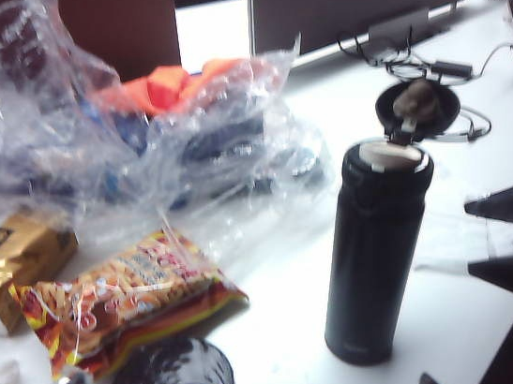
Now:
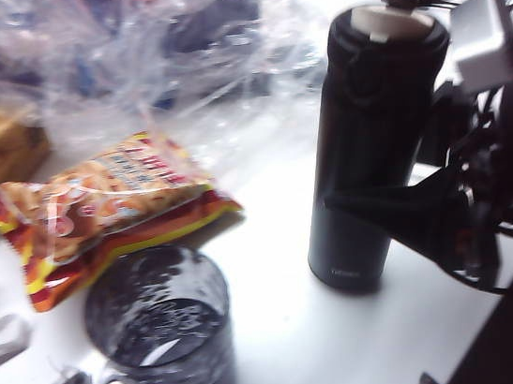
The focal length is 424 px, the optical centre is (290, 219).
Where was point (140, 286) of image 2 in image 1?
[155, 375]
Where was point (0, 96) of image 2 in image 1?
[39, 206]
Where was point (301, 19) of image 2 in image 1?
[298, 131]
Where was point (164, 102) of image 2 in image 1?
[179, 203]
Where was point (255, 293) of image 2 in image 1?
[259, 379]
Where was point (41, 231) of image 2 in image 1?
[68, 327]
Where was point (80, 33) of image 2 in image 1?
[111, 153]
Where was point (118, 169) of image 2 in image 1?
[138, 266]
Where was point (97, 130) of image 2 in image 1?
[119, 231]
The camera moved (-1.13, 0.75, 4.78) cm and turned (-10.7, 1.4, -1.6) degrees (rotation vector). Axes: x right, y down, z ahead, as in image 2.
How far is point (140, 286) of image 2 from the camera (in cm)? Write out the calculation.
In image 1: (155, 375)
Lens distortion: small
Corrected for the turn = (155, 375) rotated by (10.7, -1.4, 1.6) degrees = (147, 287)
Parallax in x = 147 - 140 = 7 px, too small to triangulate
Depth ≈ 26.8 cm
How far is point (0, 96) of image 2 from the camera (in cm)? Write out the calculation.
In image 1: (39, 206)
Lens distortion: small
Corrected for the turn = (39, 206) rotated by (10.7, -1.4, 1.6) degrees = (20, 117)
Parallax in y = 117 - 96 = 21 px
Pixels from centre = 117 - 219 = -102 px
Depth = (focal length * move down - pixels from centre * move ahead) / parallax = (424 * 0.75 - (-102) * 4.78) / 21 = (318 - (-487.56)) / 21 = 805.56 / 21 = 38.4 cm
